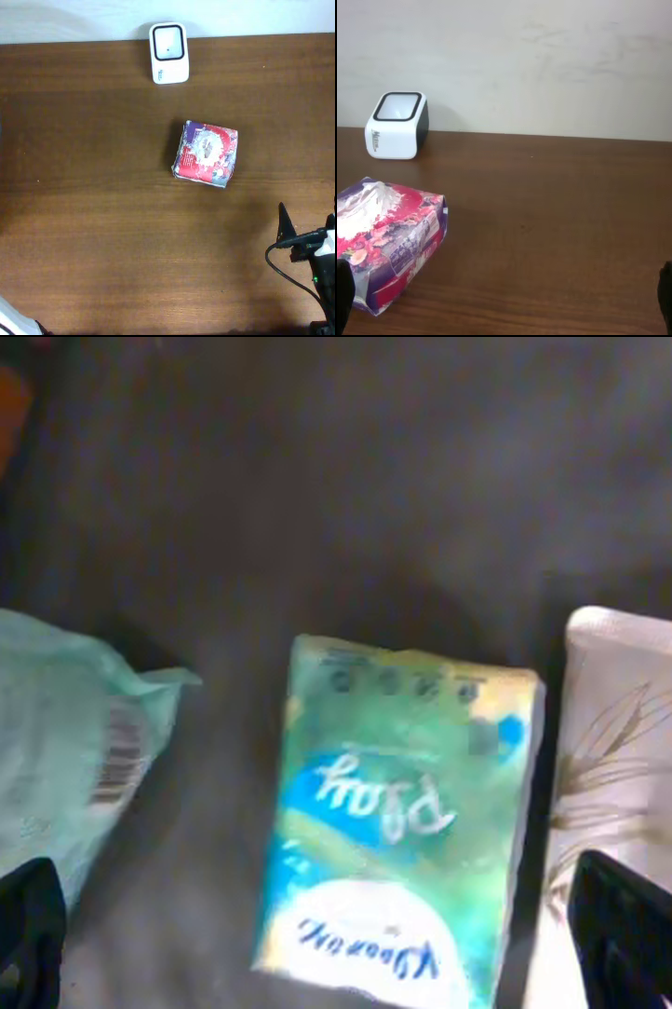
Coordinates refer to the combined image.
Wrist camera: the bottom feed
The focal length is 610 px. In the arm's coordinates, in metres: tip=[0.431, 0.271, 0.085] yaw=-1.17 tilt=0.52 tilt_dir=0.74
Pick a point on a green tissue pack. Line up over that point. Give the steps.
Green tissue pack: pixel (403, 825)
Spot straight below the gripper: (343, 846)
Error right in the image ≈ 0.013 m
Error up in the image ≈ 0.004 m
Image right, in the arm's axes = (cos(yaw), sin(yaw)) = (cos(-1.17), sin(-1.17)) = (0.390, -0.921)
Image up, in the arm's axes = (-sin(yaw), cos(yaw)) = (0.921, 0.390)
Move = error right * image right + error up * image up = 0.013 * (0.390, -0.921) + 0.004 * (0.921, 0.390) = (0.009, -0.010) m
New position = tip + move = (0.431, 0.271) + (0.009, -0.010) = (0.440, 0.261) m
Distance to move = sqrt(0.009^2 + (-0.010)^2) = 0.013 m
Already lined up (within 0.02 m)? 0.013 < 0.02, so yes
